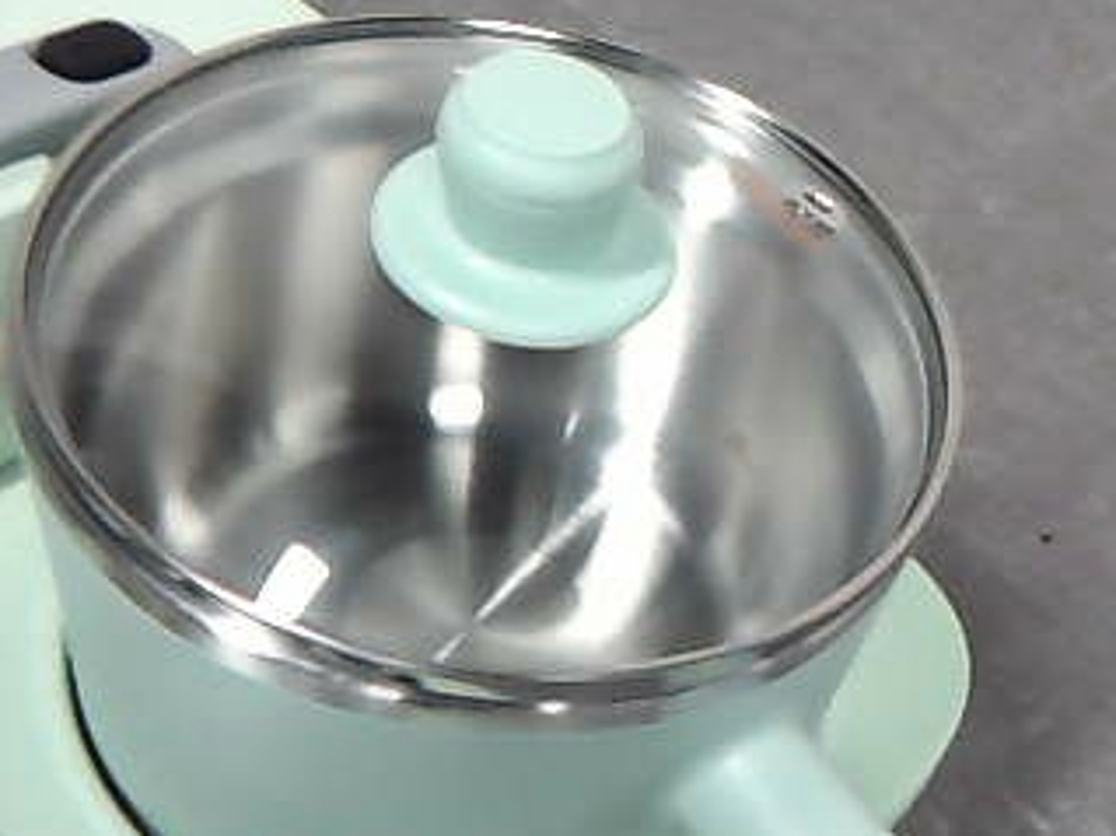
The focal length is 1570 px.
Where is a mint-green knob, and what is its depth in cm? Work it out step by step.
Location: (523, 229)
Edge pixels: (457, 325), (624, 100)
Apparent span = sqrt((624 - 457)**2 + (325 - 100)**2) = 280 px
Physical span ~ 4.3 cm
Distance = focal length * physical span / apparent span = 1570 * 4.3 / 280 = 24.1 cm
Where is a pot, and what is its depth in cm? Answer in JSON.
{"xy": [509, 323], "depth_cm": 24.4}
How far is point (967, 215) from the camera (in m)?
0.567
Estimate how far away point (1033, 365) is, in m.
0.524
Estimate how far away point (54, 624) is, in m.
0.314
